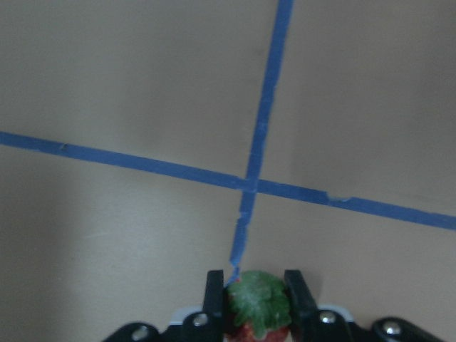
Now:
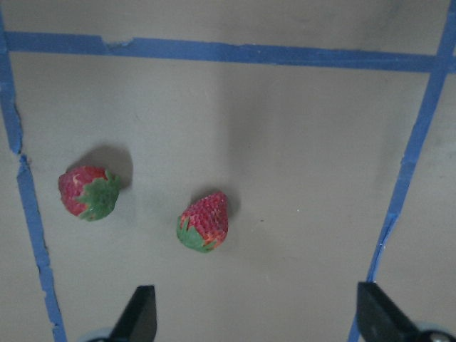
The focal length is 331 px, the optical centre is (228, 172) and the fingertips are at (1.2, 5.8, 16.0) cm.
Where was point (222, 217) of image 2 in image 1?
out of view
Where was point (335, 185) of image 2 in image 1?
out of view
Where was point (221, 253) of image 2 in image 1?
out of view
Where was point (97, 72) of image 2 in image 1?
[316, 216]
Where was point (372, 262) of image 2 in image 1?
out of view
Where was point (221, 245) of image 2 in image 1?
out of view
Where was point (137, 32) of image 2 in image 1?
[355, 193]
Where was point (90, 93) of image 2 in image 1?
[305, 229]
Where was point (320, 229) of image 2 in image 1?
out of view
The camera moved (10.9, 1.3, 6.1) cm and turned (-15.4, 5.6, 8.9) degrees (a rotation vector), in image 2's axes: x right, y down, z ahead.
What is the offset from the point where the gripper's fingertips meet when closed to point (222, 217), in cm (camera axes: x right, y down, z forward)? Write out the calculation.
Same point in image 1: out of view, so can't triangulate
Estimated depth: about 20.1 cm
Right of the camera = (x - centre x) * depth / focal length = (222 - 228) * 20.1 / 331 = -0.4 cm
Down from the camera = (y - centre y) * depth / focal length = (217 - 172) * 20.1 / 331 = 2.7 cm
Offset = (right, down, depth) - fingertips = (-0.4, 2.7, 20.1) - (1.2, 5.8, 16.0) = (-1.6, -3.1, 4.1) cm
Between the fingers? no
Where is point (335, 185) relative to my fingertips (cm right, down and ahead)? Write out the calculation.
Same point in image 1: out of view, so can't triangulate
Estimated depth: about 21.7 cm
Right of the camera = (x - centre x) * depth / focal length = (335 - 228) * 21.7 / 331 = 7.0 cm
Down from the camera = (y - centre y) * depth / focal length = (185 - 172) * 21.7 / 331 = 0.9 cm
Offset = (right, down, depth) - fingertips = (7.0, 0.9, 21.7) - (1.2, 5.8, 16.0) = (5.8, -4.9, 5.7) cm
Between the fingers? no
